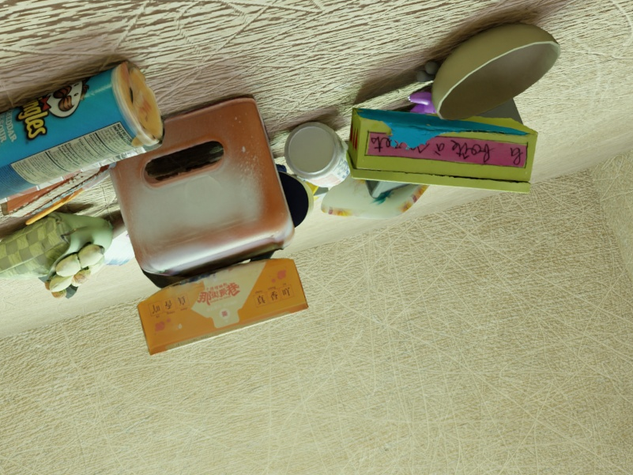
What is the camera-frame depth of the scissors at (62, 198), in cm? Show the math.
Edge pixels: (26, 224), (109, 169)
Real span across the line of sight ≈ 12.1 cm
Span in pixels = √((109 − 26)² + (224 − 169)²) = 100 px
Focal length ≈ 730 px
Depth = focal length × real span ÷ span in pixels = 730 × 12.1 ÷ 100 = 88.3 cm
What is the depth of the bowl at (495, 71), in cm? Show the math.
Edge pixels: (432, 100), (555, 39)
Real span across the line of sight ≈ 15.8 cm
Span in pixels = √((555 − 432)² + (100 − 39)²) = 137 px
Depth = focal length × real span ÷ span in pixels = 730 × 15.8 ÷ 137 = 84.2 cm
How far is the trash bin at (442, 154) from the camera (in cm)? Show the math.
Edge pixels: (348, 151), (535, 146)
Real span across the line of sight ≈ 29.4 cm
Span in pixels = √((535 − 348)² + (151 − 146)²) = 187 px
Depth = focal length × real span ÷ span in pixels = 730 × 29.4 ÷ 187 = 114.8 cm
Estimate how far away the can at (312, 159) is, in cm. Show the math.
Edge pixels: (317, 122), (317, 186)
Real span across the line of sight ≈ 9.2 cm
Span in pixels = 186 − 122 = 64 px
Depth = focal length × real span ÷ span in pixels = 730 × 9.2 ÷ 64 = 104.9 cm
